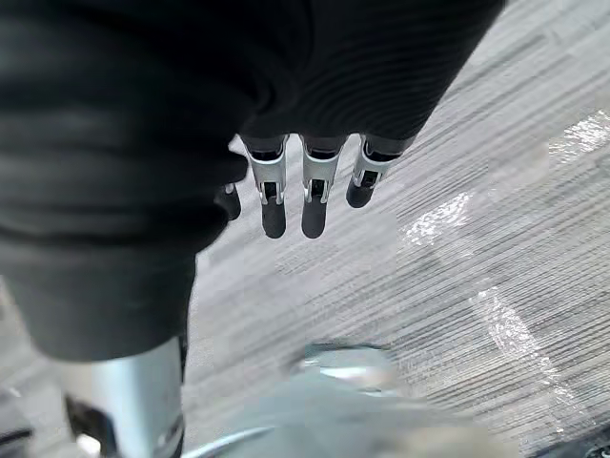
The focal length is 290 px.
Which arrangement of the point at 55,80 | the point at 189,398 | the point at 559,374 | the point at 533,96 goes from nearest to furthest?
1. the point at 55,80
2. the point at 559,374
3. the point at 533,96
4. the point at 189,398

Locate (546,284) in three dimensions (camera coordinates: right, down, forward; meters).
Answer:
(0.384, 0.067, 0.437)

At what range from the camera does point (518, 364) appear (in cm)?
43.1

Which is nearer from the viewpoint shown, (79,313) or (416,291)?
(79,313)

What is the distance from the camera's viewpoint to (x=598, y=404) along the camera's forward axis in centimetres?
38.6

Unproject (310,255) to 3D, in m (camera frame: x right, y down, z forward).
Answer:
(0.027, 0.030, 0.597)

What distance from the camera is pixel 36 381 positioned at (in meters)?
0.885

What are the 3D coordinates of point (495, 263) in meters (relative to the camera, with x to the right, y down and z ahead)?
(0.324, 0.037, 0.468)

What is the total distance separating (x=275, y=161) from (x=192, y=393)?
69.3 cm

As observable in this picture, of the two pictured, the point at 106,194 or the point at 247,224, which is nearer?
the point at 106,194

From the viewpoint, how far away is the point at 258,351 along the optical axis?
603 millimetres

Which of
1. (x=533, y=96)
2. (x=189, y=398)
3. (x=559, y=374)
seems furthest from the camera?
(x=189, y=398)

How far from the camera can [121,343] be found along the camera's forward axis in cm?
5.2

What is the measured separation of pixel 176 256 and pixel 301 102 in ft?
0.134

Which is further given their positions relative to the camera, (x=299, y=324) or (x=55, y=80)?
(x=299, y=324)

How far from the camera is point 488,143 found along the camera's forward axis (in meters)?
0.504

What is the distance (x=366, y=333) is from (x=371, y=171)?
453 millimetres

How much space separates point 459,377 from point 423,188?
325mm

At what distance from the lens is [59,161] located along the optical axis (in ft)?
0.127

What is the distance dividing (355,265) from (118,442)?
51.7 centimetres

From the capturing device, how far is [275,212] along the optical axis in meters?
0.164

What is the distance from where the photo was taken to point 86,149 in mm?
39

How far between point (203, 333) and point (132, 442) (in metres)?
0.662
